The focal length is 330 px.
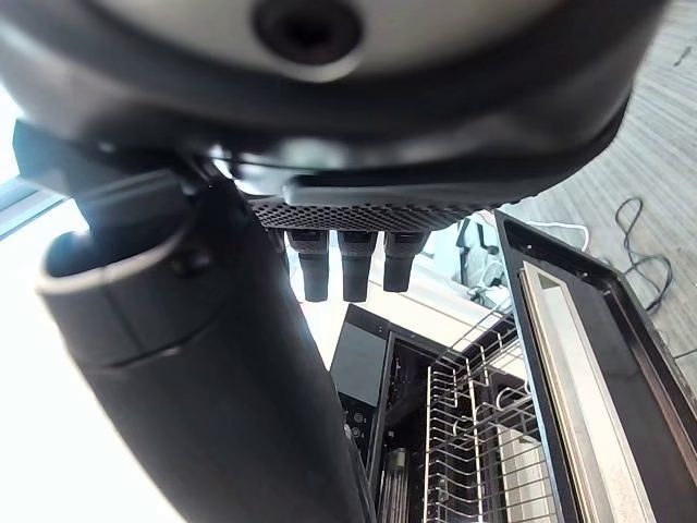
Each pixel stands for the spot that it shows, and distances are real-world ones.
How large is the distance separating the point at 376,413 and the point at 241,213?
48.4 centimetres

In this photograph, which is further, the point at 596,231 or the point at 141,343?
the point at 596,231

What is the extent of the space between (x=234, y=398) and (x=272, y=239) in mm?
72

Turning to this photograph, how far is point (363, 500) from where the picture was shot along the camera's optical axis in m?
0.098

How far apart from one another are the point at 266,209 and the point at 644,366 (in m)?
0.367

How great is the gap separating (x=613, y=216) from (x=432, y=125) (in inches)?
54.09

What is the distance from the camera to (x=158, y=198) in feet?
0.169

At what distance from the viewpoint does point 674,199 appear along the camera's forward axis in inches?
35.68

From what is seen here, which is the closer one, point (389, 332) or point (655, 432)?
point (655, 432)

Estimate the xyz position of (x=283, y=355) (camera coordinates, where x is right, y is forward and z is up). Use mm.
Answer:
(-13, 68, -17)

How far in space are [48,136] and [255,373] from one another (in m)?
0.051

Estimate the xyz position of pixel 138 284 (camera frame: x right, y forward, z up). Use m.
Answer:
(-0.032, 0.051, -0.002)

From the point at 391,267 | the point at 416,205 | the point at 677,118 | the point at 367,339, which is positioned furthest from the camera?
the point at 677,118

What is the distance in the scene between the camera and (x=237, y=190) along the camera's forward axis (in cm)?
6.2

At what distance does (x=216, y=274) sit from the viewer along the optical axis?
2.17 inches

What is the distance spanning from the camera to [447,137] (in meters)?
0.055

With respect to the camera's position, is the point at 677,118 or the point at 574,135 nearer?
the point at 574,135

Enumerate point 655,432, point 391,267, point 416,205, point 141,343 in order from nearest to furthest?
1. point 141,343
2. point 416,205
3. point 391,267
4. point 655,432

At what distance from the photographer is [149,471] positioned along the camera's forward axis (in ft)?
0.214

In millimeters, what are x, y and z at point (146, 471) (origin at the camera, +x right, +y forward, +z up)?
(-40, 66, -39)

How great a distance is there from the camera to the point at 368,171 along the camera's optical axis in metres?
0.061

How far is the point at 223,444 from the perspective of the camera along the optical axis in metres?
0.063

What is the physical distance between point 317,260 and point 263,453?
9.5cm
